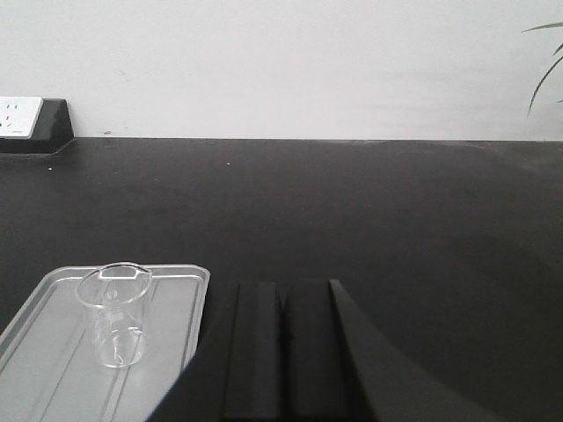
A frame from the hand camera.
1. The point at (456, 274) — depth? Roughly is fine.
Approximately 438 millimetres.
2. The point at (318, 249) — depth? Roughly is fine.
Approximately 474 millimetres.
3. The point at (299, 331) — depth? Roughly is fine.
Approximately 91 millimetres.
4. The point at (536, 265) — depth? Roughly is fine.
Approximately 457 millimetres.
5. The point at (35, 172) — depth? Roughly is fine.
Approximately 640 millimetres.
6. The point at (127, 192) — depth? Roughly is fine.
Approximately 589 millimetres.
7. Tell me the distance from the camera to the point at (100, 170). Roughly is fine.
Maybe 654 millimetres.
